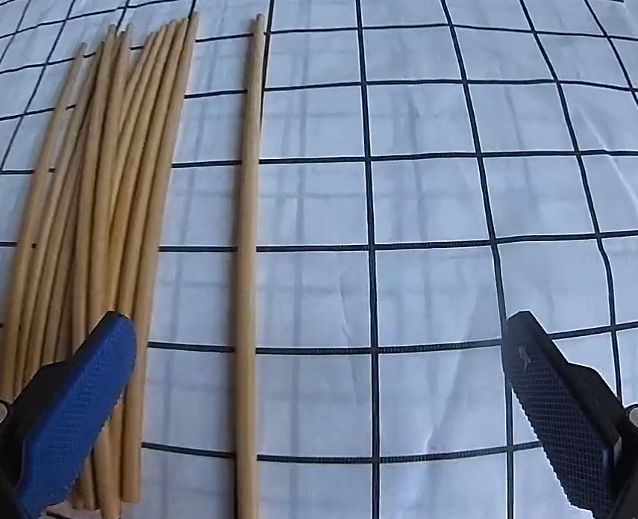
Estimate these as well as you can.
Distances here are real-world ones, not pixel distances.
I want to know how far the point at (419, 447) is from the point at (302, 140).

Somewhere around 129 millimetres.

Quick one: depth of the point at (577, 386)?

77 millimetres, roughly.

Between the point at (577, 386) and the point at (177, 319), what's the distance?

Around 136 millimetres, point to point.

